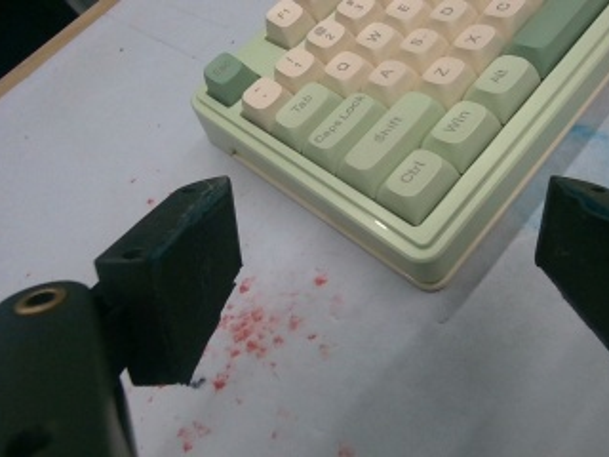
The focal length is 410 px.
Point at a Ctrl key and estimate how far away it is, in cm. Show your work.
Position in the image: (421, 179)
Edges: (394, 212), (439, 158)
Size in the image = √((439 - 394)² + (212 - 158)²) = 70 px
Actual size ≈ 2.2 cm
Depth = focal length × actual size / size in the image = 410 × 2.2 / 70 = 12.9 cm
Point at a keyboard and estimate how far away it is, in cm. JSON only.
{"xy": [396, 105], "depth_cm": 14.6}
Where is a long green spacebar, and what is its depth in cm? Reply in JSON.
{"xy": [552, 29], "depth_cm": 14.3}
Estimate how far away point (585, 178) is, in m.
0.143
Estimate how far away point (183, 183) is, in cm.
20.6
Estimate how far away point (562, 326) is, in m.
0.122
